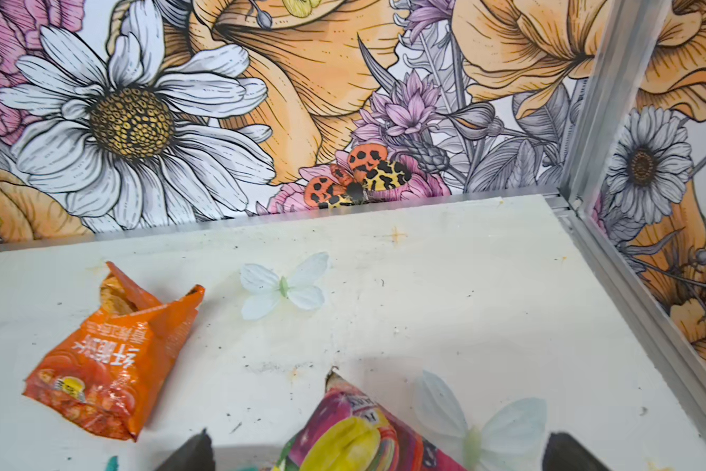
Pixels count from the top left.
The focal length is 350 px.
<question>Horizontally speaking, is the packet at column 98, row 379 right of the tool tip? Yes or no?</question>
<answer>No</answer>
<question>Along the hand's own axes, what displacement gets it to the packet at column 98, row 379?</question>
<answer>Left 0.221 m, down 0.124 m, forward 0.151 m</answer>
